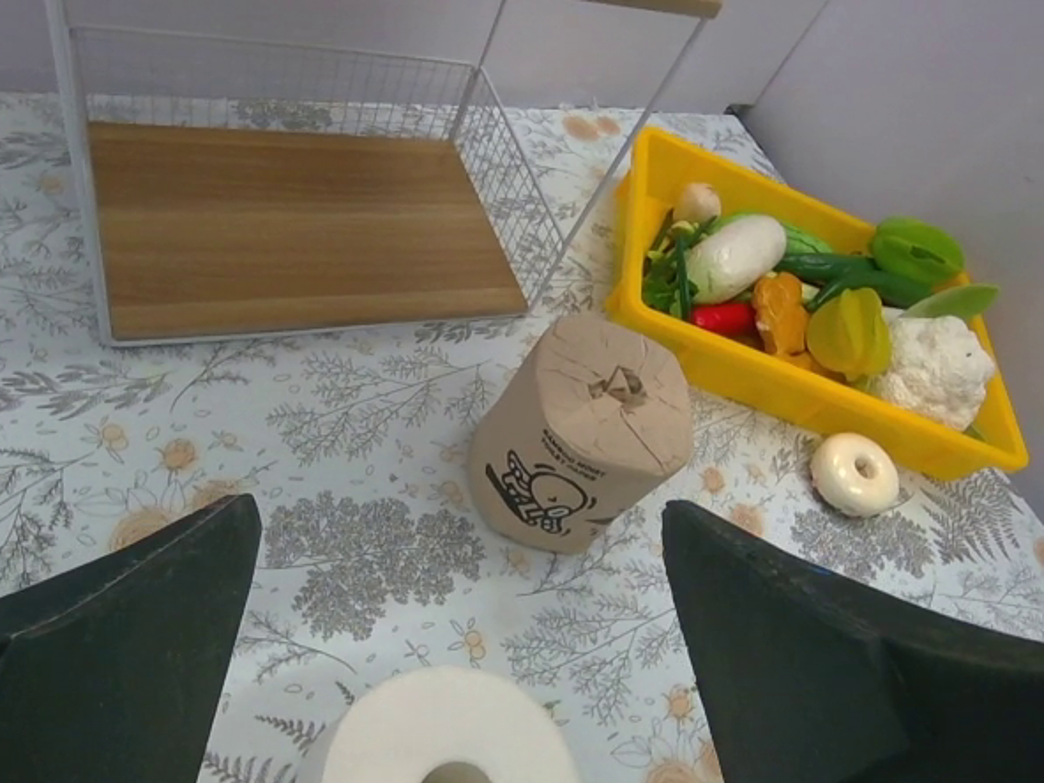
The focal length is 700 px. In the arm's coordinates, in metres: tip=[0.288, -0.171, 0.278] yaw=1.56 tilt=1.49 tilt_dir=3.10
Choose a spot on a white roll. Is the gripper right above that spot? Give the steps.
White roll: pixel (446, 759)
Going straight down, the gripper lands at: (293, 737)
Error right in the picture ≈ 0.047 m
Error up in the picture ≈ -0.022 m
Picture right, in the arm's axes = (cos(yaw), sin(yaw)) = (cos(1.56), sin(1.56)) = (0.011, 1.000)
Picture up, in the arm's axes = (-sin(yaw), cos(yaw)) = (-1.000, 0.011)
Move = error right × picture right + error up × picture up = 0.047 × (0.011, 1.000) + (-0.022) × (-1.000, 0.011) = (0.023, 0.047) m
Target = tip + move = (0.288, -0.171) + (0.023, 0.047) = (0.311, -0.124) m
Length of the move = √(0.023² + 0.047²) = 0.052 m
Lined up (within 0.02 m)? 0.052 ≥ 0.02, so no
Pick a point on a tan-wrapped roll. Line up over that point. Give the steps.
Tan-wrapped roll: pixel (587, 432)
Going straight down, the gripper lands at: (293, 737)
Error right in the picture ≈ 0.117 m
Error up in the picture ≈ 0.136 m
Picture right, in the arm's axes = (cos(yaw), sin(yaw)) = (cos(1.56), sin(1.56)) = (0.011, 1.000)
Picture up, in the arm's axes = (-sin(yaw), cos(yaw)) = (-1.000, 0.011)
Move = error right × picture right + error up × picture up = 0.117 × (0.011, 1.000) + 0.136 × (-1.000, 0.011) = (-0.135, 0.118) m
Target = tip + move = (0.288, -0.171) + (-0.135, 0.118) = (0.153, -0.053) m
Length of the move = √((-0.135)² + 0.118²) = 0.179 m
Already lined up (within 0.02 m)? 0.179 ≥ 0.02, so no
